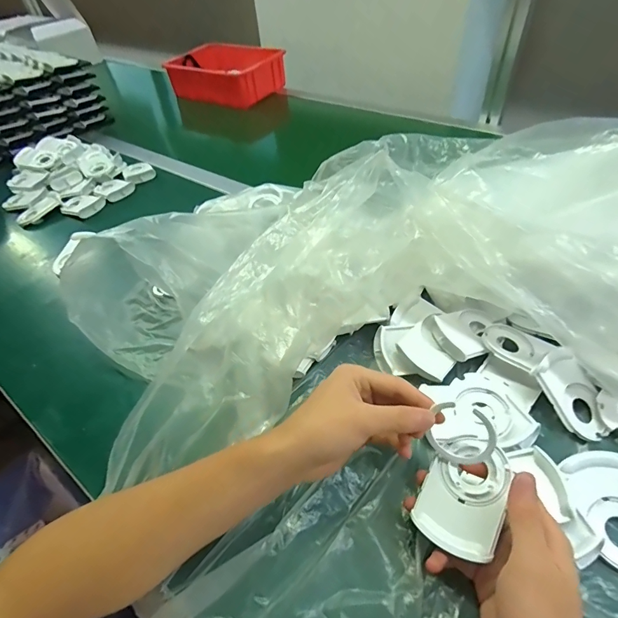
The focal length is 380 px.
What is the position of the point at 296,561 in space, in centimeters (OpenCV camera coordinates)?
(-1.0, 19.8, 30.2)

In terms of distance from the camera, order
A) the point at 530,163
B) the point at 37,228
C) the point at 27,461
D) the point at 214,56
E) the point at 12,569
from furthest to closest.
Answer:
the point at 214,56
the point at 27,461
the point at 37,228
the point at 530,163
the point at 12,569

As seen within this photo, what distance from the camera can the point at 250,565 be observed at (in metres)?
0.30

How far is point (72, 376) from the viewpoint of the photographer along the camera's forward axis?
0.47 meters

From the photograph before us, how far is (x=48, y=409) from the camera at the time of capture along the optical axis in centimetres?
42.6

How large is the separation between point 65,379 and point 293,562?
0.34 m

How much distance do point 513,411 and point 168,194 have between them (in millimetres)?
710

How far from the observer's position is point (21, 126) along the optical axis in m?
0.90

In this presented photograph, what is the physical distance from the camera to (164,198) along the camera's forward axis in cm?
77.3

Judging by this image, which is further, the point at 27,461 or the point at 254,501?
the point at 27,461

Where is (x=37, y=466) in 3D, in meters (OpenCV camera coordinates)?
(-0.726, 0.420, 1.025)

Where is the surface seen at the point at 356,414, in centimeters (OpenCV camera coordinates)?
(3.5, 7.7, 28.0)

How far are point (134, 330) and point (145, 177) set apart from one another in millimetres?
417

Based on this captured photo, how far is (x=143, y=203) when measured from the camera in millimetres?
763

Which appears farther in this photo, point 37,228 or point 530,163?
point 37,228

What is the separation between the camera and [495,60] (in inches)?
29.86

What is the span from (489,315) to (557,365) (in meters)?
0.10

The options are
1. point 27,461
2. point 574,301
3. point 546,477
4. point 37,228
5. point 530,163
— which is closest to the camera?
point 546,477

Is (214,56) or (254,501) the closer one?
(254,501)

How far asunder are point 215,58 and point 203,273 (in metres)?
0.99

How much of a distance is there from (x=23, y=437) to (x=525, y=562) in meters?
1.65

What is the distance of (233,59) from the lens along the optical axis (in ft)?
3.76

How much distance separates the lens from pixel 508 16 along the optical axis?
0.71 metres
